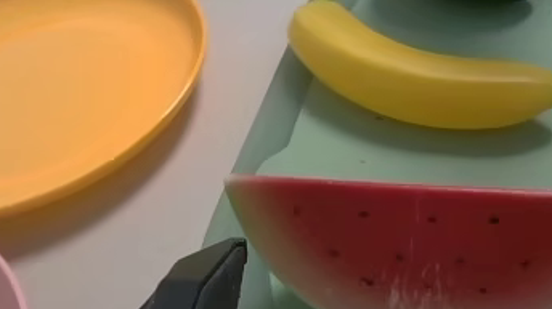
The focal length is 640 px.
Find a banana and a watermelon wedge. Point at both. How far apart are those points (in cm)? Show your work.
Banana: pixel (414, 85), depth ≈ 26.5 cm
Watermelon wedge: pixel (405, 261), depth ≈ 18.7 cm
Gap across the image ≈ 7.1 cm
Depth gap = 26.5 - 18.7 = 7.8 cm
Total distance = √(gap across the image² + depth gap²) = √(7.1² + 7.8²) = 10.5 cm
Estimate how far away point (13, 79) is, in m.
0.328
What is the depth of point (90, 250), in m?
0.257
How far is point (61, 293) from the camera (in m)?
0.245
